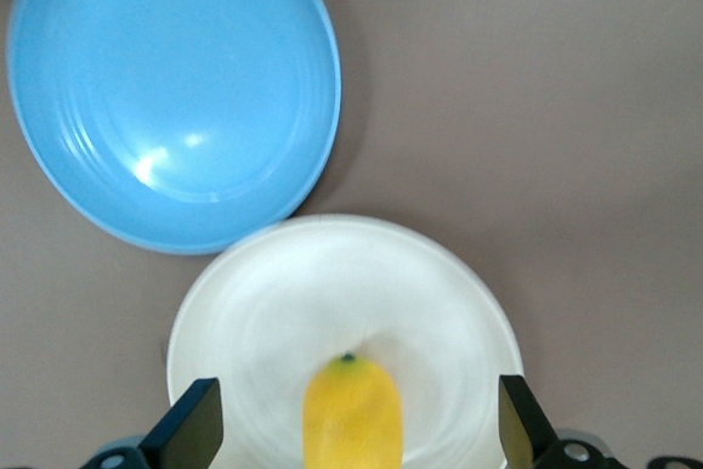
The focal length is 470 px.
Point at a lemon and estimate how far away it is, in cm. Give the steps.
Location: (352, 429)
Endpoints: (302, 428), (402, 428)
Apparent span = 402 - 302 = 100 px
Physical span ≈ 5.6 cm
Depth = focal length × physical span / apparent span = 470 × 5.6 / 100 = 26.3 cm
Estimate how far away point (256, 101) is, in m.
0.29
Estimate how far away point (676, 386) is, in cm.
30.2
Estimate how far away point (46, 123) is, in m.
0.29
